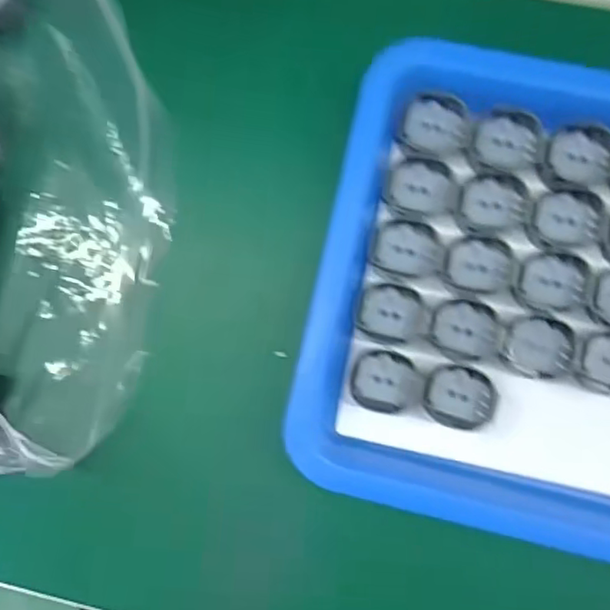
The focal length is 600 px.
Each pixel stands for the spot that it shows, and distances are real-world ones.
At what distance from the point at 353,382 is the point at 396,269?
0.049 metres

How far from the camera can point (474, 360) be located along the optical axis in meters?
0.235

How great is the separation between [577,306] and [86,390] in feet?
0.674

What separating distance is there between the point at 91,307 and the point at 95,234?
3.2cm

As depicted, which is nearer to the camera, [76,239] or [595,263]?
[595,263]

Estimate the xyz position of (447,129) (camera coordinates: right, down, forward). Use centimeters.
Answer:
(5.8, -7.1, 24.3)

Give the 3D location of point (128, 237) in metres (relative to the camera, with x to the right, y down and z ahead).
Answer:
(-0.077, -0.030, 0.261)

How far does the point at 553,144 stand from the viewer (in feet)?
0.786

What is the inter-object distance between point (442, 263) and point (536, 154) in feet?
0.188

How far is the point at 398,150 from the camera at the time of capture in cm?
24.3

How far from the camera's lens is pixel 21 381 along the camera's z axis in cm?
25.9

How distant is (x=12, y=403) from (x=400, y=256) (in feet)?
0.578

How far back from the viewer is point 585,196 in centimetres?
23.5

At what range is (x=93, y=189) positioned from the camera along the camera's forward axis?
260 mm

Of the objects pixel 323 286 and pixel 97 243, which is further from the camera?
pixel 97 243

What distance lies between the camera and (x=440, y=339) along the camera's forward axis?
238 millimetres

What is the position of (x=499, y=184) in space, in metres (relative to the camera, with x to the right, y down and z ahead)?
(0.079, -0.049, 0.241)

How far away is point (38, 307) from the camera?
26.1 cm

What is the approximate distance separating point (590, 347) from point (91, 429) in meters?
0.207

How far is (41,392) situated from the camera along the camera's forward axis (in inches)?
10.16

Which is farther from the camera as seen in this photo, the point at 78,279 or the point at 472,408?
the point at 78,279
